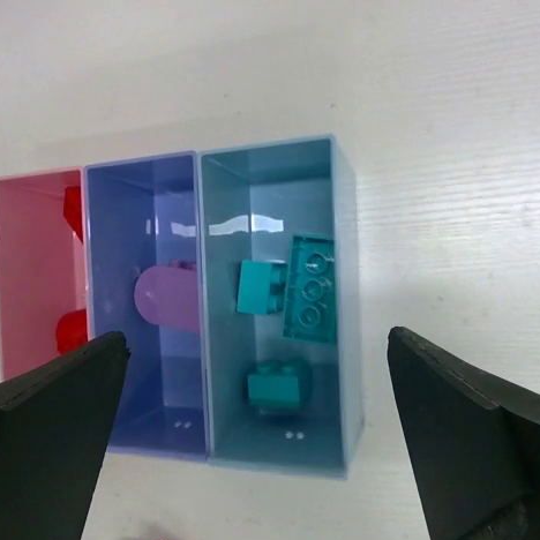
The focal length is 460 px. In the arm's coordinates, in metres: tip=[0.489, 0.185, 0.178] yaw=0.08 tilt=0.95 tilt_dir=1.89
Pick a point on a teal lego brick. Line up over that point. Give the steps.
Teal lego brick: pixel (261, 277)
Spot straight below the gripper: (332, 320)
Gap right in the image ≈ -0.039 m
Gap up in the image ≈ 0.025 m
Image right, in the arm's axes = (cos(yaw), sin(yaw)) = (cos(0.08), sin(0.08)) = (0.997, 0.080)
Image up, in the arm's axes = (-sin(yaw), cos(yaw)) = (-0.080, 0.997)
Move = gap right × image right + gap up × image up = -0.039 × (0.997, 0.080) + 0.025 × (-0.080, 0.997) = (-0.041, 0.022) m
New position = tip + move = (0.489, 0.185) + (-0.041, 0.022) = (0.448, 0.207) m
Distance to move = √((-0.041)² + 0.022²) = 0.047 m
Lined up before moving (within 0.02 m)? 0.047 ≥ 0.02, so no
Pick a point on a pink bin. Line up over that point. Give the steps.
Pink bin: pixel (40, 253)
Spot straight below the gripper: (332, 320)
Gap right in the image ≈ -0.205 m
Gap up in the image ≈ 0.047 m
Image right, in the arm's axes = (cos(yaw), sin(yaw)) = (cos(0.08), sin(0.08)) = (0.997, 0.080)
Image up, in the arm's axes = (-sin(yaw), cos(yaw)) = (-0.080, 0.997)
Move = gap right × image right + gap up × image up = -0.205 × (0.997, 0.080) + 0.047 × (-0.080, 0.997) = (-0.208, 0.030) m
New position = tip + move = (0.489, 0.185) + (-0.208, 0.030) = (0.281, 0.215) m
Distance to move = √((-0.208)² + 0.030²) = 0.210 m
Lined up before moving (within 0.02 m)? 0.210 ≥ 0.02, so no
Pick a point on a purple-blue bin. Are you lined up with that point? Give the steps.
Purple-blue bin: pixel (140, 201)
Spot straight below the gripper: (332, 320)
Gap right in the image ≈ -0.131 m
Gap up in the image ≈ 0.081 m
Image right, in the arm's axes = (cos(yaw), sin(yaw)) = (cos(0.08), sin(0.08)) = (0.997, 0.080)
Image up, in the arm's axes = (-sin(yaw), cos(yaw)) = (-0.080, 0.997)
Move = gap right × image right + gap up × image up = -0.131 × (0.997, 0.080) + 0.081 × (-0.080, 0.997) = (-0.137, 0.070) m
New position = tip + move = (0.489, 0.185) + (-0.137, 0.070) = (0.352, 0.255) m
Distance to move = √((-0.137)² + 0.070²) = 0.154 m
Lined up (within 0.02 m)? 0.154 ≥ 0.02, so no
